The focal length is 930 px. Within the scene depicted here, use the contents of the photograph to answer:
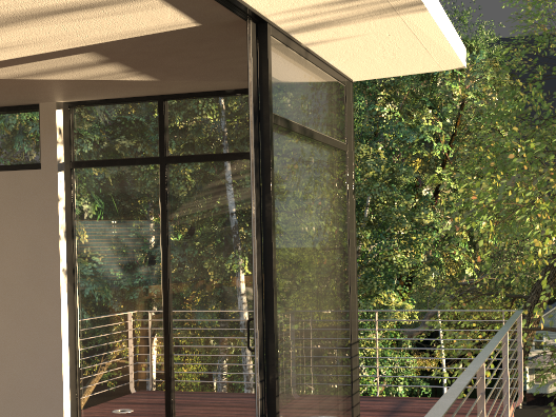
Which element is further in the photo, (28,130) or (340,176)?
(28,130)

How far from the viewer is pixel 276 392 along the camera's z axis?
465cm

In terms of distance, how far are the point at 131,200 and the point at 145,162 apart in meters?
0.30

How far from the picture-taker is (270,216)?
4688 mm

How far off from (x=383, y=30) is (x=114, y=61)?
1.55m

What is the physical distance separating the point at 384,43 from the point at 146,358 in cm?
290

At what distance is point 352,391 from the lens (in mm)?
6218

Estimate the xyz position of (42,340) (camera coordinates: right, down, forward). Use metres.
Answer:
(-1.78, 1.00, 7.01)

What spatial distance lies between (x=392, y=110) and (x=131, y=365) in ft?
59.2

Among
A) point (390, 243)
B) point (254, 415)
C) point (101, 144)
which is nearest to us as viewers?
point (254, 415)

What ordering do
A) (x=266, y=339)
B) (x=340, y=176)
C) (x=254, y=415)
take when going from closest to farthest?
(x=266, y=339) < (x=340, y=176) < (x=254, y=415)

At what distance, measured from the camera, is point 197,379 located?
22.1 ft

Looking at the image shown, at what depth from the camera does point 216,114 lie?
6.75 m

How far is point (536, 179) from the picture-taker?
7052 mm

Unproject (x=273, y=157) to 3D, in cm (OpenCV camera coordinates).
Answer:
(-2, -26, 473)

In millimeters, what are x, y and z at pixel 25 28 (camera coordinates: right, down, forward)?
(-1139, -810, 4282)

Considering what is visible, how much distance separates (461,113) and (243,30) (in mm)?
20565

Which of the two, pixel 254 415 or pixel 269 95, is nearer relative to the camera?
pixel 269 95

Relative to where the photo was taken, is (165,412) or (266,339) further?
(165,412)

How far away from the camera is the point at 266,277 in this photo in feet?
15.4

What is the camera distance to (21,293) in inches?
279

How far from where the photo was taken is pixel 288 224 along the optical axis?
4960 mm

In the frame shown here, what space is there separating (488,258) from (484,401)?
3579mm
